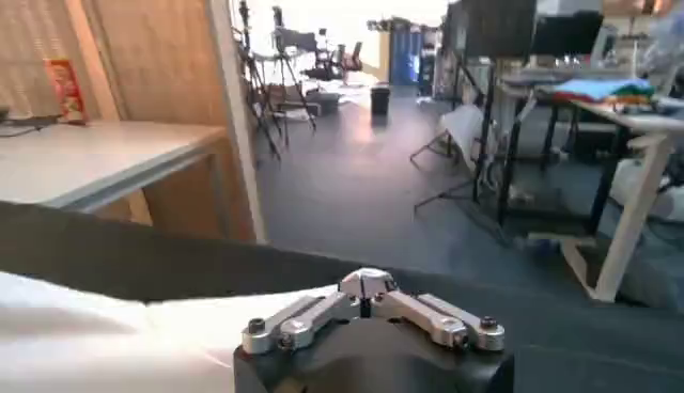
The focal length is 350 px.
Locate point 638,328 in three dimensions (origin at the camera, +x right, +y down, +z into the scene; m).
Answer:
(0.277, 0.120, 0.324)

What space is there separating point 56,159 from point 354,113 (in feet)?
15.141

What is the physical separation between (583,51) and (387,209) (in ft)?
8.711

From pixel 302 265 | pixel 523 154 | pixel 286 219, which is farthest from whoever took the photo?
pixel 523 154

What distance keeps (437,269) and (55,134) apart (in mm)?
1613

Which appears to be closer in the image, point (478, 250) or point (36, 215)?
point (36, 215)

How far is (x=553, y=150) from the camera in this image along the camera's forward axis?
3.380 m

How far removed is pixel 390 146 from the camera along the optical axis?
3.662 meters

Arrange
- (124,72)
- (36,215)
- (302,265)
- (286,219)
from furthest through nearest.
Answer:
(286,219)
(124,72)
(36,215)
(302,265)

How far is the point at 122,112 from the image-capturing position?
1.366 meters

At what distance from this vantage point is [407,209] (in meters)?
2.364

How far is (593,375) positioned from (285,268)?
31.6 cm

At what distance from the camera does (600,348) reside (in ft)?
0.995

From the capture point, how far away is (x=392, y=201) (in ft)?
8.127

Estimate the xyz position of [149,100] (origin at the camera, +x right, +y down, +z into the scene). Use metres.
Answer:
(-0.753, -0.386, 1.330)

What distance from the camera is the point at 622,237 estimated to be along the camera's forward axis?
1.354m

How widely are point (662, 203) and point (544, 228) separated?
0.836 metres

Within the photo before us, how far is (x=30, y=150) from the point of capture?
908 millimetres

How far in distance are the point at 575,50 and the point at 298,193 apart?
2.989 meters

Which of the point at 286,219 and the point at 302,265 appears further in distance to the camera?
the point at 286,219

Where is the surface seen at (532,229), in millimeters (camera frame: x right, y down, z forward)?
(1109, 164, 2043)

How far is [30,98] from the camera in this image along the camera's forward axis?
1.584 meters

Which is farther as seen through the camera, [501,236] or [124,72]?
[501,236]
